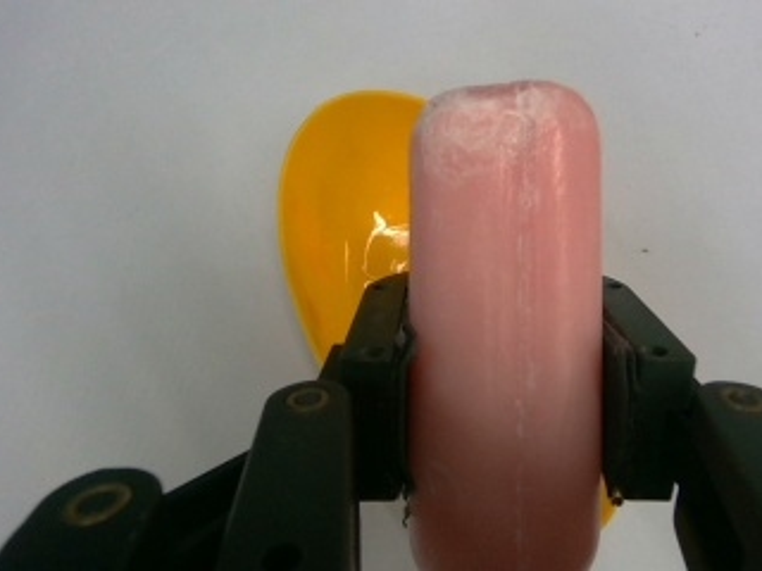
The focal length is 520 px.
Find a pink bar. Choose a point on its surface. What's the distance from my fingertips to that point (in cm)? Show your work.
Where the fingertips would meet: pixel (490, 315), depth: about 11.2 cm
Pink bar: pixel (503, 293), depth: about 7.4 cm
Forward = object depth - fingertip depth = 7.4 - 11.2 = -3.8 cm
Right of the fingertips: about -0.1 cm
Down from the fingertips: about -0.5 cm
Total distance = sqrt(forward^2 + right^2 + down^2) = sqrt((-3.8)^2 + (-0.1)^2 + (-0.5)^2) = 3.8 cm
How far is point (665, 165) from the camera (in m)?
0.202
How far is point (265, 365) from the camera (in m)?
0.180
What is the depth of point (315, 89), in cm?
20.3
